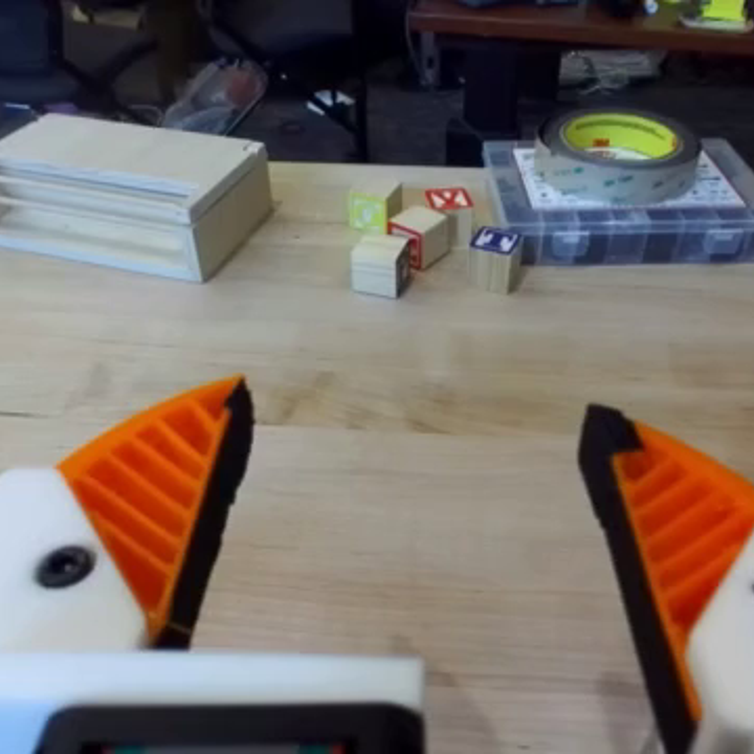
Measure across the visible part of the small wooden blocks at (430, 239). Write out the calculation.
True size ≈ 3.9 cm
Edges: (412, 207), (441, 258)
Apparent size = √((441 - 412)² + (258 - 207)²) = 59 px
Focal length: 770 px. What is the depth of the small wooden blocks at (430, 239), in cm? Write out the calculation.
Distance = focal length × true size / apparent size = 770 × 3.9 / 59 = 50.9 cm
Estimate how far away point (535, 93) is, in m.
2.91
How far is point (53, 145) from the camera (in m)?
0.55
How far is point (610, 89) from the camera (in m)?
3.10
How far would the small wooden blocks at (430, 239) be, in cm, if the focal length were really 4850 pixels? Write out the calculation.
Distance = focal length × true size / apparent size = 4850 × 3.9 / 59 = 320.6 cm
